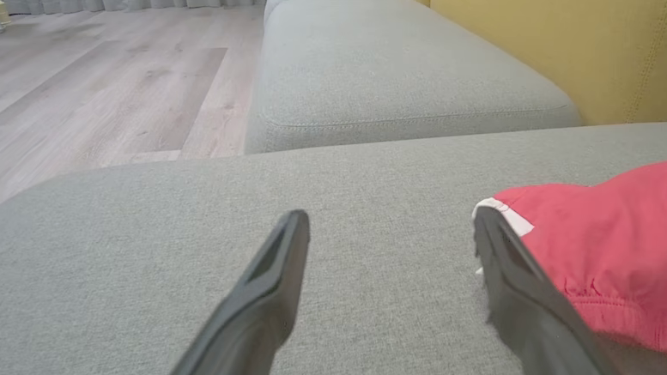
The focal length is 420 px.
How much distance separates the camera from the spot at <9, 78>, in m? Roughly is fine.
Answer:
Estimated at 2.02 m.
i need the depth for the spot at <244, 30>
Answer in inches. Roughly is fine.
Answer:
Its depth is about 109 in.
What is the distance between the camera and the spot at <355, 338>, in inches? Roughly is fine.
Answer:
The camera is 10 in from the spot at <355, 338>.
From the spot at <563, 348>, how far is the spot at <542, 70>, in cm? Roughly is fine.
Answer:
About 91 cm.
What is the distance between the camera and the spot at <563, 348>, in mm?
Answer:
Estimated at 64 mm.
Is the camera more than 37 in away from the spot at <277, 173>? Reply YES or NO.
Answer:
NO
